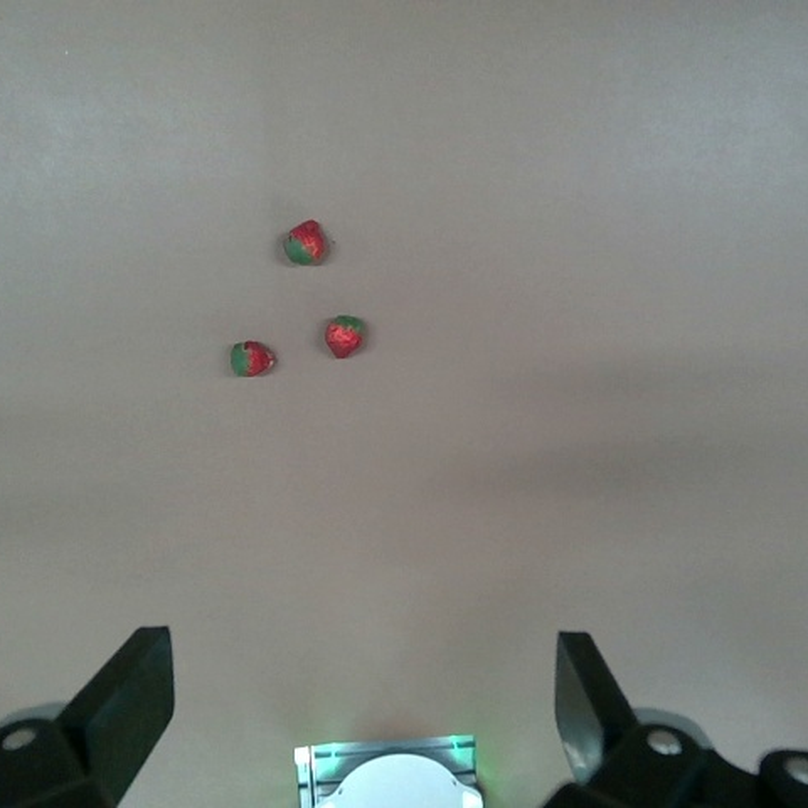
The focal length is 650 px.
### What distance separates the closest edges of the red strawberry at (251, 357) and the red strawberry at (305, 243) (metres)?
0.077 m

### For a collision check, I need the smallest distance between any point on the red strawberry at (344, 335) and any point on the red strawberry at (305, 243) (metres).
0.048 m

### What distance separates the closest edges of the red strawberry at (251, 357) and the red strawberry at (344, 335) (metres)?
0.049 m

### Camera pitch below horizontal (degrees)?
74 degrees

